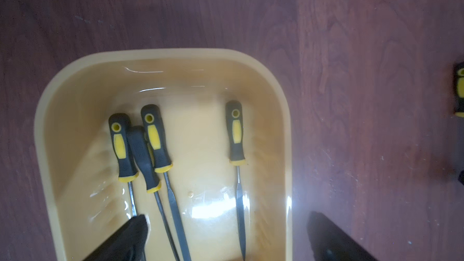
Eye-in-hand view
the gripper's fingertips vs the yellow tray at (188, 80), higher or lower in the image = lower
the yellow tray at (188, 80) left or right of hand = left
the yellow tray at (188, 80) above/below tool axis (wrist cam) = 1.7 inches up
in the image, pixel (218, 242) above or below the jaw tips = below
